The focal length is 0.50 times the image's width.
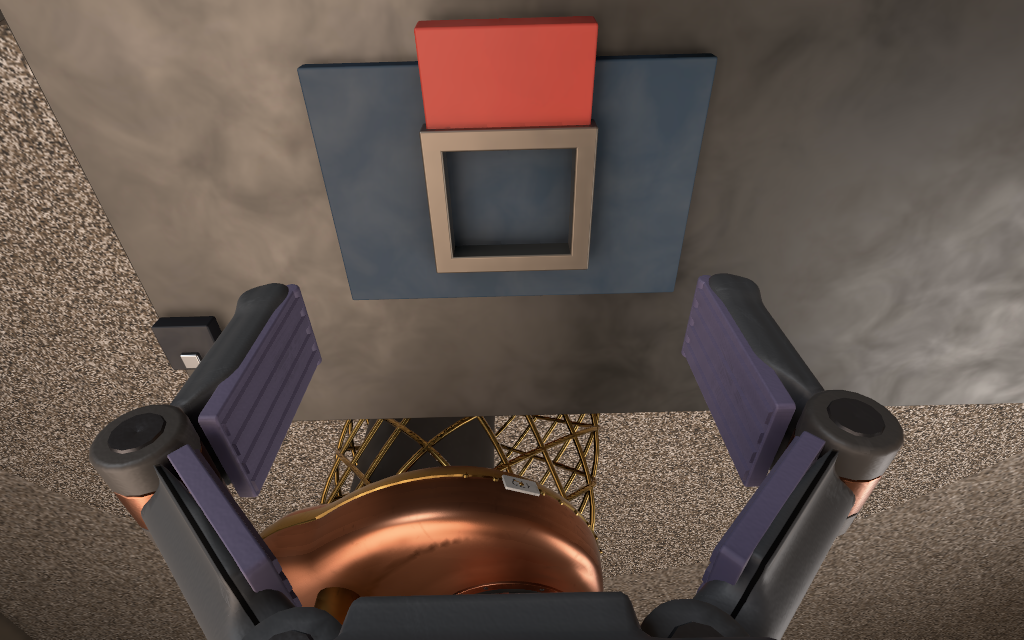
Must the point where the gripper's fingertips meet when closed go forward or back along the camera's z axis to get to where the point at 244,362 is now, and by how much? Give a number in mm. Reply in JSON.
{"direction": "back", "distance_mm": 31}

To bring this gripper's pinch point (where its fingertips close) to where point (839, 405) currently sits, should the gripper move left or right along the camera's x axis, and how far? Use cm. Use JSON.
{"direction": "right", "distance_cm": 6.0}

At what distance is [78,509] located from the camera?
6.922 feet

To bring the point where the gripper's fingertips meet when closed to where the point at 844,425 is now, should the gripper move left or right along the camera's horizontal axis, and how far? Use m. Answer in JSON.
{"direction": "right", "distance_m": 0.058}

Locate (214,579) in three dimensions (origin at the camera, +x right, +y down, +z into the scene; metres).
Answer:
(-0.042, 0.037, 0.075)

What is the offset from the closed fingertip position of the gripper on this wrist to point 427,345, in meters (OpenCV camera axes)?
(-0.084, 0.027, 0.410)

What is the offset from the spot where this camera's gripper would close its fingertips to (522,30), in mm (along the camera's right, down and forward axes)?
(10, -187, 208)

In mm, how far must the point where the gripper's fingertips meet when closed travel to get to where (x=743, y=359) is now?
59

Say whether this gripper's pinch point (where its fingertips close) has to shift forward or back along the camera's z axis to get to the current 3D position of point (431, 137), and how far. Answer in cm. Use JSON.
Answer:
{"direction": "forward", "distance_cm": 24.8}

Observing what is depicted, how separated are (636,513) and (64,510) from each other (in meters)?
2.295

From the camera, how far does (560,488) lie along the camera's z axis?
0.793 m

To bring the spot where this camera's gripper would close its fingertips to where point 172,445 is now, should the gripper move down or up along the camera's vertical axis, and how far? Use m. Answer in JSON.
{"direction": "down", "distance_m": 0.022}

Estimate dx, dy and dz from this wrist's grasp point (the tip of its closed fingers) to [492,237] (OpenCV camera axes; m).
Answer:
(-0.014, -0.070, 0.321)

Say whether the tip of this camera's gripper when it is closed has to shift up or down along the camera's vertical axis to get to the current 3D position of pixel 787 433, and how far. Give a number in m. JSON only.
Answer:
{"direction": "down", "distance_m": 0.023}

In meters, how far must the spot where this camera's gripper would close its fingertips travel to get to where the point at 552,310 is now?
0.388

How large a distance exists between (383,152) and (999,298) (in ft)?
1.962

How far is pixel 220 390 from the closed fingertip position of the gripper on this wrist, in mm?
65

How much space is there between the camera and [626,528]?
223.5cm

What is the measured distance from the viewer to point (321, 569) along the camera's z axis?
599 millimetres

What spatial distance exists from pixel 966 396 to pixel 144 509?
771 mm
